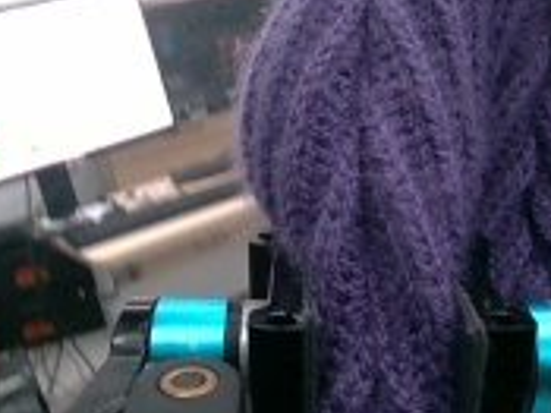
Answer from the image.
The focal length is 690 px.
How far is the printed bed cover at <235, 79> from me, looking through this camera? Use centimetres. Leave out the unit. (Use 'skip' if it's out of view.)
skip
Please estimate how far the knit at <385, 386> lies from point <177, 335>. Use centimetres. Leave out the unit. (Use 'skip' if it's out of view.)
2.8
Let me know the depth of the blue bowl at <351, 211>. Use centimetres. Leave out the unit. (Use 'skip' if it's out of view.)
skip
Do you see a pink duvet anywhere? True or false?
False
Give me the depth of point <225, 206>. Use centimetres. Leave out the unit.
152.8
